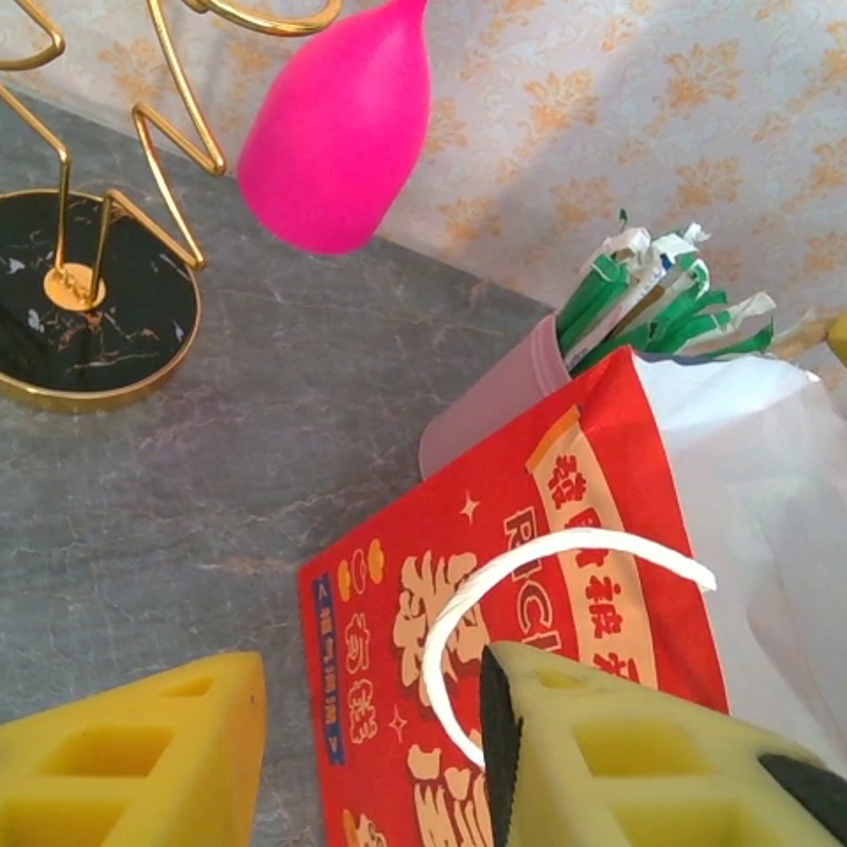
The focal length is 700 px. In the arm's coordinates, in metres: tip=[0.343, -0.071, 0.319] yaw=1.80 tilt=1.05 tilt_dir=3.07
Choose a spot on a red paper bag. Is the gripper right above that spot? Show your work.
Red paper bag: at (380, 697)
Going straight down, the gripper lands at: (85, 784)
Error right in the image ≈ 0.112 m
Error up in the image ≈ 0.035 m
Image right, in the arm's axes = (cos(yaw), sin(yaw)) = (cos(1.80), sin(1.80)) = (-0.227, 0.974)
Image up, in the arm's axes = (-sin(yaw), cos(yaw)) = (-0.974, -0.227)
Move = error right × image right + error up × image up = 0.112 × (-0.227, 0.974) + 0.035 × (-0.974, -0.227) = (-0.060, 0.101) m
New position = tip + move = (0.343, -0.071) + (-0.060, 0.101) = (0.283, 0.030) m
Length of the move = √((-0.060)² + 0.101²) = 0.117 m
Lined up (within 0.02 m)? 0.117 ≥ 0.02, so no
